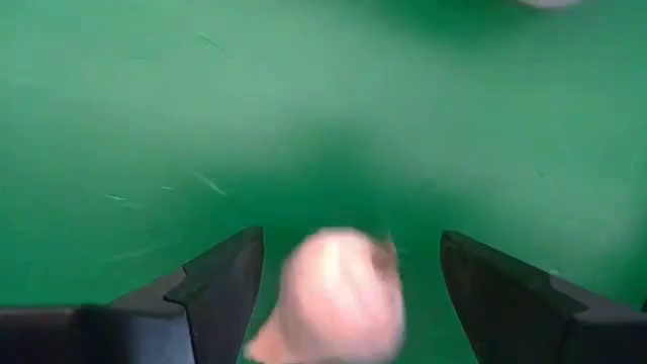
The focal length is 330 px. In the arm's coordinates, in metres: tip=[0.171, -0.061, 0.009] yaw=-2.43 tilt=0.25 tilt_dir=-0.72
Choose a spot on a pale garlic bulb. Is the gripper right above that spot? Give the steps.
Pale garlic bulb: pixel (339, 302)
Going straight down, the gripper lands at: (353, 227)
Offset right in the image: about -0.007 m
Offset up in the image: about -0.017 m
Image right, in the arm's axes = (cos(yaw), sin(yaw)) = (cos(-2.43), sin(-2.43)) = (-0.757, -0.653)
Image up, in the arm's axes = (-sin(yaw), cos(yaw)) = (0.653, -0.757)
Move = offset right * image right + offset up * image up = -0.007 * (-0.757, -0.653) + (-0.017) * (0.653, -0.757) = (-0.006, 0.017) m
Target = tip + move = (0.171, -0.061) + (-0.006, 0.017) = (0.165, -0.044) m
Distance to move = sqrt((-0.006)^2 + 0.017^2) = 0.018 m
Lined up (within 0.02 m)? 0.018 < 0.02, so yes
